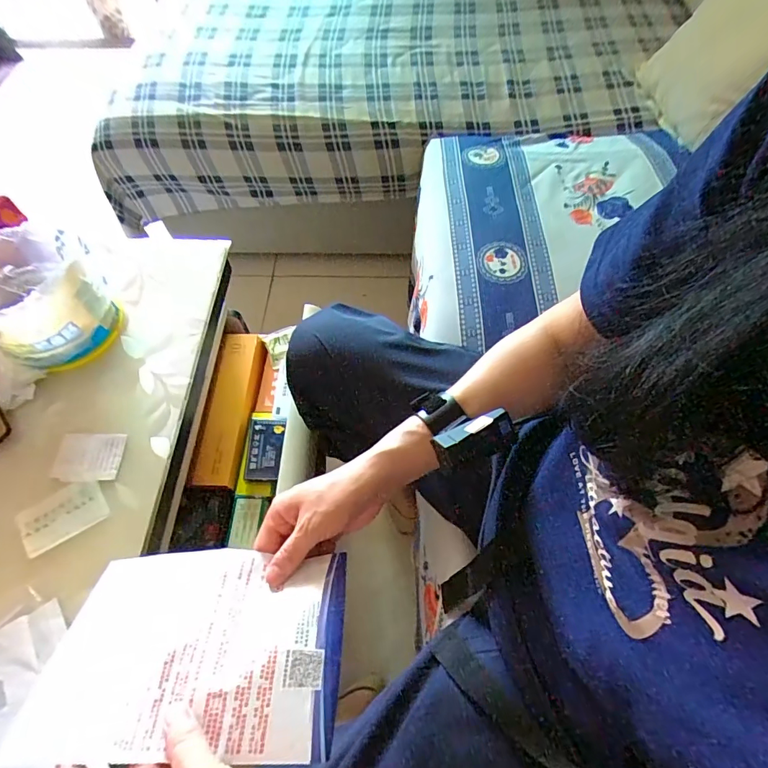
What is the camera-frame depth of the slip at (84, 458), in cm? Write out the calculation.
Edge pixels: (55, 458), (122, 458)
Physical size across the view ≈ 7.7 cm
Apparent size = 122 - 55 = 67 px
Focal length ≈ 440 px
Distance from the camera = focal length * physical size / apparent size = 440 * 7.7 / 67 = 50.6 cm
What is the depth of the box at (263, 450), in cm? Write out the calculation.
Edge pixels: (268, 413), (254, 498)
Physical size across the view ≈ 13.2 cm
Apparent size = sqrt((268 - 254)^2 + (498 - 413)^2) = 86 px
Distance from the camera = focal length * physical size / apparent size = 440 * 13.2 / 86 = 67.5 cm
